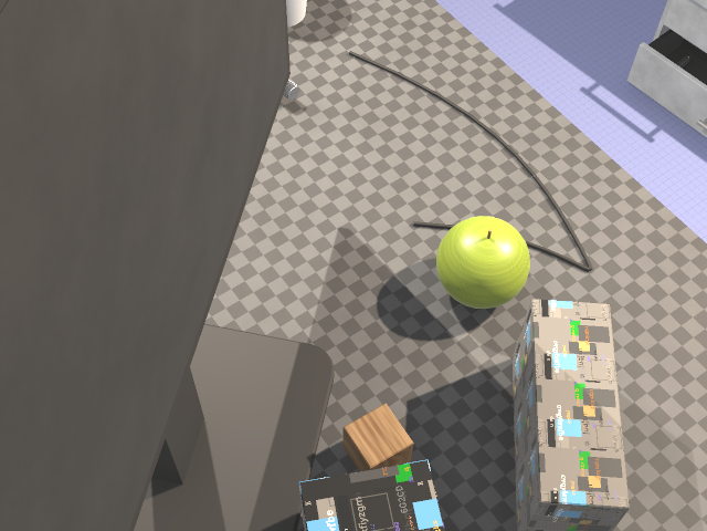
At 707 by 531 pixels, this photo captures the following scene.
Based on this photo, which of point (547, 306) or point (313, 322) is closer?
point (547, 306)

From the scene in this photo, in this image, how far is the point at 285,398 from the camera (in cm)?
74.1

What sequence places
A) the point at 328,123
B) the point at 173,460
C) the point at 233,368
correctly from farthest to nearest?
the point at 328,123, the point at 233,368, the point at 173,460

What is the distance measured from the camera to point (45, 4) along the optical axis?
33.3 centimetres

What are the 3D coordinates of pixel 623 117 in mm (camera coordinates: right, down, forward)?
(590, -322, 2050)

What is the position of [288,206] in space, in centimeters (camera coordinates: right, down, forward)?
(-5.9, -5.4, 85.9)

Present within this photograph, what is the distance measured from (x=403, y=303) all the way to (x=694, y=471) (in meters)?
0.27

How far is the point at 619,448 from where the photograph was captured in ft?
2.07

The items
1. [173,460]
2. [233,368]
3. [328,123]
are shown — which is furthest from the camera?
[328,123]

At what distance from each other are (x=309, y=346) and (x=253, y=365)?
0.05 m

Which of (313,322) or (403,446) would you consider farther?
(313,322)

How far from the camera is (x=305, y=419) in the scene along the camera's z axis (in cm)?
73.1

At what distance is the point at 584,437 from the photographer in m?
0.64

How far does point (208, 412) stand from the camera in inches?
28.88

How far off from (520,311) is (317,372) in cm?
18.4

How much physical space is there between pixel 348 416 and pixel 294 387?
0.160 feet

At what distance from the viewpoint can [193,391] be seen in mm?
683

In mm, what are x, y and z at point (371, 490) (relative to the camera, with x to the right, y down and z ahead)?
(12, 153, 638)

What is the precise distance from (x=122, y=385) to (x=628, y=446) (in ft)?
1.39

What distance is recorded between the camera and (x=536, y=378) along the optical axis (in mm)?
660

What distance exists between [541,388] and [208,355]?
0.27 metres

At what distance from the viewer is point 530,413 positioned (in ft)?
2.19
